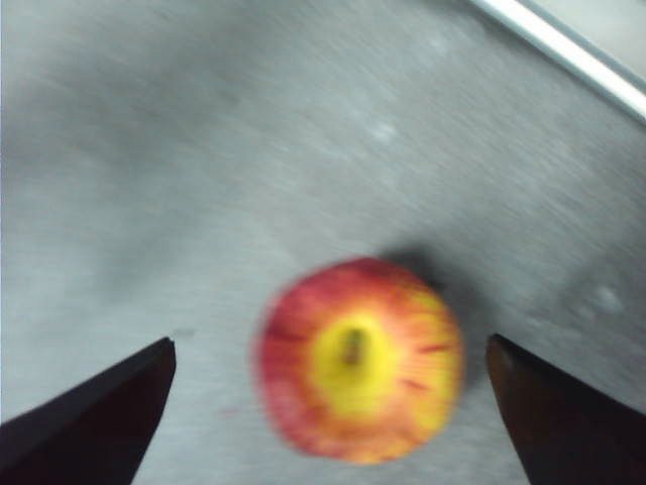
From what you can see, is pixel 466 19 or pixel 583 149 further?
pixel 466 19

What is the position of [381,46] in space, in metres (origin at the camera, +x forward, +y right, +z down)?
(0.225, 0.025, -0.096)

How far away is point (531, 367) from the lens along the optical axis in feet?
0.33

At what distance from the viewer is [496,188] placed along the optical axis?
0.20 m

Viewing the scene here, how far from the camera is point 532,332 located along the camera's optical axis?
189 mm

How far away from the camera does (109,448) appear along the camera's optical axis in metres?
0.09

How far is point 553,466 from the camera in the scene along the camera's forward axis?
0.303ft

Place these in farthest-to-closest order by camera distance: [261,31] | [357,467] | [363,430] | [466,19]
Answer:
[261,31] > [466,19] > [357,467] > [363,430]

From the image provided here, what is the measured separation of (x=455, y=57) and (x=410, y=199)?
0.07 meters

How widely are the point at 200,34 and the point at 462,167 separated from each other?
0.516 feet

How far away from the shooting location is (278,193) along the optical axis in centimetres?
22.2

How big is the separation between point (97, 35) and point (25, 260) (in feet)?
0.43

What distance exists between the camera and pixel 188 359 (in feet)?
0.71

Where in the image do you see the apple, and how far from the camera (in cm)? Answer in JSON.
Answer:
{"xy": [357, 359], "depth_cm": 14.3}

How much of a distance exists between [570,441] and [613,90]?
0.15 meters

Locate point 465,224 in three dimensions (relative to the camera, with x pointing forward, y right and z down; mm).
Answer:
(202, 60, -7)

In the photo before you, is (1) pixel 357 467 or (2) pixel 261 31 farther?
(2) pixel 261 31

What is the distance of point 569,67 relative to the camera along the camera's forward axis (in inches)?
7.96
